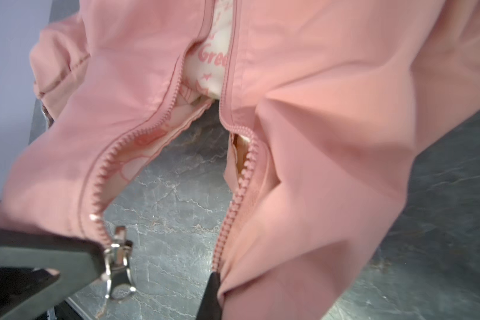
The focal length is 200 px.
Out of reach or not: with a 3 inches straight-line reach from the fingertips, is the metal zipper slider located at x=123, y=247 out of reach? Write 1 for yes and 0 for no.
0
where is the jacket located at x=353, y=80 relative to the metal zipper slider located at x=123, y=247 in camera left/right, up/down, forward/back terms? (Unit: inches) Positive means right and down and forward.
[4.6, -3.1, 0.6]
